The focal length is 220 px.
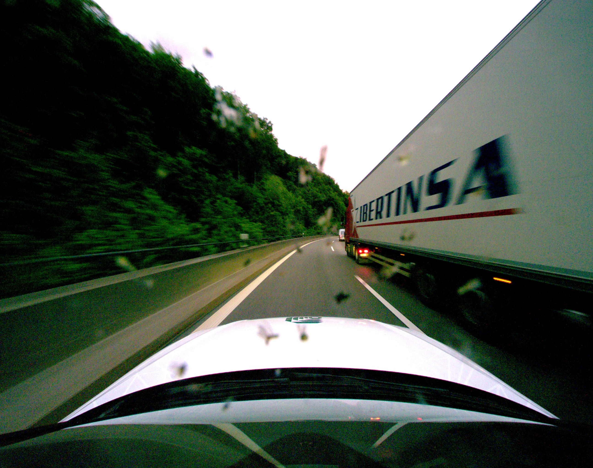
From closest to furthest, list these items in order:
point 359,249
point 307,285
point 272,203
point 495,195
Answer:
1. point 495,195
2. point 307,285
3. point 359,249
4. point 272,203

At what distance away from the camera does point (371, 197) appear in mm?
8497

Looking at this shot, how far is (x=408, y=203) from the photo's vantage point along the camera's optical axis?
5258 mm

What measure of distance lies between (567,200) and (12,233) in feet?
122

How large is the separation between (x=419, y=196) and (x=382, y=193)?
2.42 m

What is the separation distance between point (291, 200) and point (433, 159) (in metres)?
61.1

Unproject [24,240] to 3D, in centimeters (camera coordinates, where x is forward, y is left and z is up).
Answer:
(2098, 2613, -72)

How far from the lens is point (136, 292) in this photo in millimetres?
3488

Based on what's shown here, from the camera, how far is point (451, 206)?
146 inches

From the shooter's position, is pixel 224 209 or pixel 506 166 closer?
pixel 506 166

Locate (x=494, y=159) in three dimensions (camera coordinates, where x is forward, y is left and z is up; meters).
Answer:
(2.81, -2.46, 0.92)

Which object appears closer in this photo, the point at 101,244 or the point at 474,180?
the point at 474,180

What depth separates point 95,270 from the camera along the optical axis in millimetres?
19943

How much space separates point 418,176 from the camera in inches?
188

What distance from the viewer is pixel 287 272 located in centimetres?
870

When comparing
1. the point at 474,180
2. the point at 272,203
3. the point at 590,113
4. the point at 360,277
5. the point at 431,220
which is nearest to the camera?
the point at 590,113

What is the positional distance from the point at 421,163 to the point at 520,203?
8.05ft

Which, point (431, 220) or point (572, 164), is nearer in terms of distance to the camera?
point (572, 164)

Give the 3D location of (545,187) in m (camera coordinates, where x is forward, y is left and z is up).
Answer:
(2.21, -2.44, 0.44)

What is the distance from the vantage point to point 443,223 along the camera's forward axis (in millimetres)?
3930

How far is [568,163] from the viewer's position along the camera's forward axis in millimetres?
2018

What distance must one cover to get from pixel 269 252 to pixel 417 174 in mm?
10321

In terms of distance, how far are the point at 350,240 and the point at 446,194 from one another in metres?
9.59
